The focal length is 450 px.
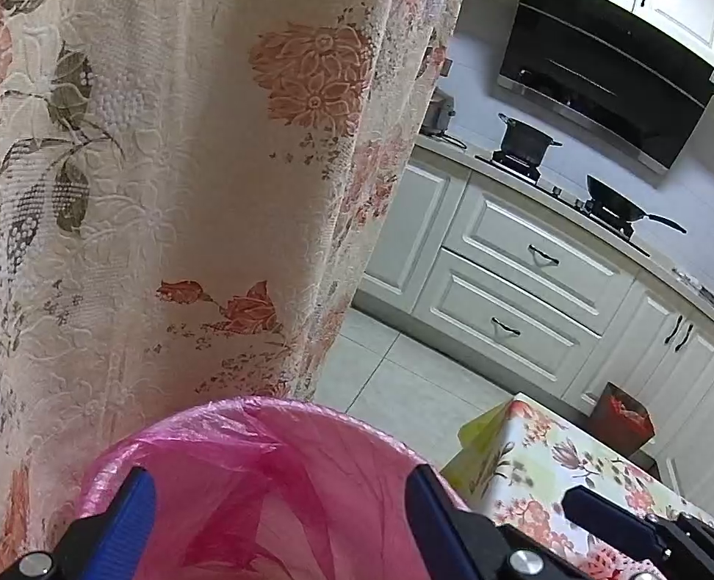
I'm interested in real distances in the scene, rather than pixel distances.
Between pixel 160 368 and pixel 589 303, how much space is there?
1.679 m

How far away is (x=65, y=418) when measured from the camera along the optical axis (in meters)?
0.190

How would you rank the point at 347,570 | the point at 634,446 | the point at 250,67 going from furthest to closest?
the point at 634,446, the point at 347,570, the point at 250,67

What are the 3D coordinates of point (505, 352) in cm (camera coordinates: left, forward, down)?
(-60.5, 176.2, 23.2)

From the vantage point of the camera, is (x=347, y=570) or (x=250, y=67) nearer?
(x=250, y=67)

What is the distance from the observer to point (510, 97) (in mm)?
1945

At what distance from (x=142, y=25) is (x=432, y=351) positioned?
1.824 m

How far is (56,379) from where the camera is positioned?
174mm

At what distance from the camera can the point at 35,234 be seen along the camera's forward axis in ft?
0.445

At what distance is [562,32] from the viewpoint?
5.120ft

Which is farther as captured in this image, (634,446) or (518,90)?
(518,90)

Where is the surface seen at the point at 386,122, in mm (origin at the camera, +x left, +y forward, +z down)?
(-32, 423, -163)

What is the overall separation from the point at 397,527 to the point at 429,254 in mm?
1526

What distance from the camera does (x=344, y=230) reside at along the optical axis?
0.474 meters

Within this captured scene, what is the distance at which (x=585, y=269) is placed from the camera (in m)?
1.567

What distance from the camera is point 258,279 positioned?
27.9cm

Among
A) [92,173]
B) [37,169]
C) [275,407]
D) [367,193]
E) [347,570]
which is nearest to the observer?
[37,169]

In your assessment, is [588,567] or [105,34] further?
[588,567]

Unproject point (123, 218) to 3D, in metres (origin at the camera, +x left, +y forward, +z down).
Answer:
(0.102, 0.182, -0.035)

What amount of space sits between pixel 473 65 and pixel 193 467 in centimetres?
220.0

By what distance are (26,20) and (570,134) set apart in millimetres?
2230

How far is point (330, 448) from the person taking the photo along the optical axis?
0.988 feet

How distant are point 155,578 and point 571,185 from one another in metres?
2.161
